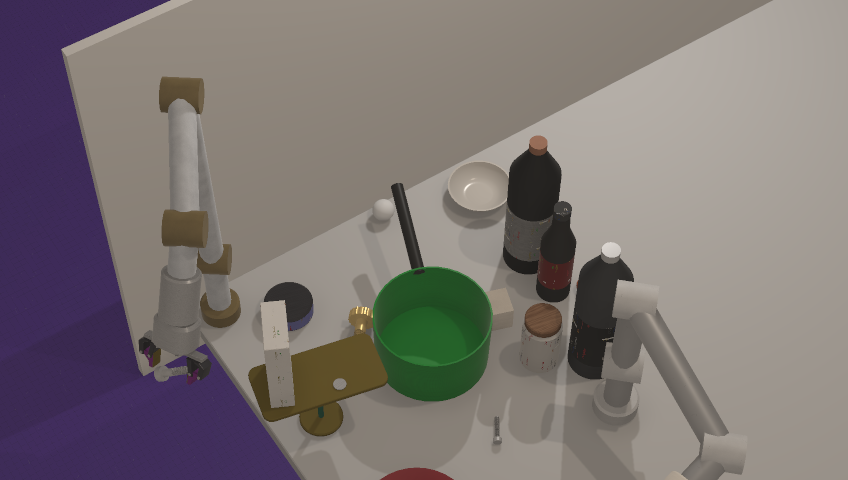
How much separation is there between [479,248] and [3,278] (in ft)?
4.12

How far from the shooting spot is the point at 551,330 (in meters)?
2.70

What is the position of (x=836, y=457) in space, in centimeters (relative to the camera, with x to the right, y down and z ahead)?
(67.7, 35.7, 270.3)

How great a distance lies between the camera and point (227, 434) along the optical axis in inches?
134.86

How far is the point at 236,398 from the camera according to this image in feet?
11.41

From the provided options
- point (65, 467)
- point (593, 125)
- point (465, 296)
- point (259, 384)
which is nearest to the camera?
point (259, 384)

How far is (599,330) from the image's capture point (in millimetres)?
2669

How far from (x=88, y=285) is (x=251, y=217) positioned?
525 millimetres

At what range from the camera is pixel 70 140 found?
3.90 metres

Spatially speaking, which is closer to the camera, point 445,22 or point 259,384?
point 259,384

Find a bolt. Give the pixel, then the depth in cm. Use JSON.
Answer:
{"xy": [165, 373], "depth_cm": 240.5}

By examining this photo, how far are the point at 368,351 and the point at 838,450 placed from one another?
792 mm

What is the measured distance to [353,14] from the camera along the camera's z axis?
3.07 metres

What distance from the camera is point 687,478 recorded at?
2.41 m

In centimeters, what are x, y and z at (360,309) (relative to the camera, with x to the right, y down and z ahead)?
(-10.9, 11.9, 281.3)

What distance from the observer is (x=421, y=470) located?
8.737ft

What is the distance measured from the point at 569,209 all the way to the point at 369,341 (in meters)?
0.40

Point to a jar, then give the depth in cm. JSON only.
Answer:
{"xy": [541, 338], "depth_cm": 271.0}

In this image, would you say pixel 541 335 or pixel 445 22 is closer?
pixel 541 335
